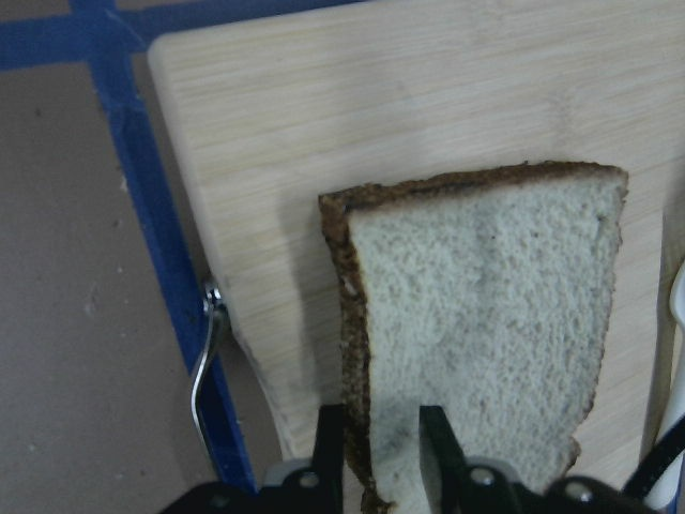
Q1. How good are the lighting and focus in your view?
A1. Rather dim and slightly soft, but clear enough

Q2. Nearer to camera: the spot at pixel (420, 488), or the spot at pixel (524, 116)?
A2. spot at pixel (420, 488)

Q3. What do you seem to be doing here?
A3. Probably handling or picking up a slice of bread

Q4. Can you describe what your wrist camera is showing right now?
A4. A slice of bread with a brown crust lies on a light wooden board, with the dark tips of a gripper at the bottom of the view. The board sits on a brownish-grey surface marked with blue tape, and a bent metal piece sticks out by the board's left edge. Part of a white, handle-like object is visible at the right edge.

